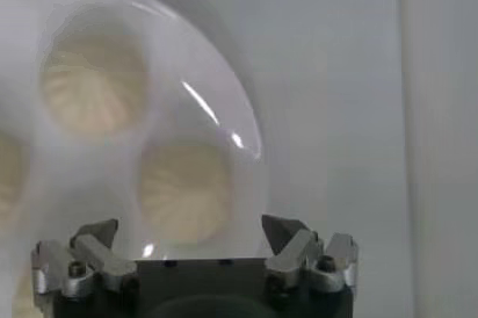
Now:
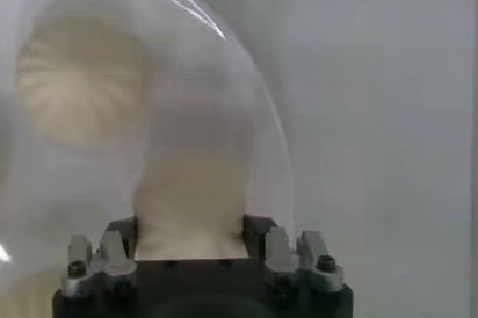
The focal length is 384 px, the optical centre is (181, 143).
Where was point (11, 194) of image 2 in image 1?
[37, 178]
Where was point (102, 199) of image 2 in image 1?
[113, 181]
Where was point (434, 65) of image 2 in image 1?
[371, 71]
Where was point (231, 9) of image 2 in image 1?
[211, 27]
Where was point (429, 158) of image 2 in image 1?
[372, 145]
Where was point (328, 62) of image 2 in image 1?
[289, 69]
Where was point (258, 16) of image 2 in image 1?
[232, 33]
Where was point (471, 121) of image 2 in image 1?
[402, 115]
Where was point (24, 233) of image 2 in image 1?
[49, 211]
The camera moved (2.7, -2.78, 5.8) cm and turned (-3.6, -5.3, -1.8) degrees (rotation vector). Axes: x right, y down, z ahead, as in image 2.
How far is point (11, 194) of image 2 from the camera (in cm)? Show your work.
In image 1: (37, 178)
Lens distortion: small
Corrected for the turn = (37, 178) rotated by (3.6, 5.3, 1.8) degrees = (76, 149)
Parallax in x = 76 - 11 = 65 px
Pixels from centre = 76 - 181 = -105 px
Depth = (focal length × move right - pixels from centre × move ahead) / parallax = (384 × 2.7 - (-105) × 5.8) / 65 = (1036.8 - (-609)) / 65 = 1645.8 / 65 = 25.3 cm
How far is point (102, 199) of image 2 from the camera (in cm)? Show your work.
In image 1: (113, 181)
Lens distortion: small
Corrected for the turn = (113, 181) rotated by (3.6, 5.3, 1.8) degrees = (149, 155)
Parallax in x = 149 - 102 = 47 px
Pixels from centre = 149 - 181 = -32 px
Depth = (focal length × move right - pixels from centre × move ahead) / parallax = (384 × 2.7 - (-32) × 5.8) / 47 = (1036.8 - (-185.6)) / 47 = 1222.4 / 47 = 26.0 cm
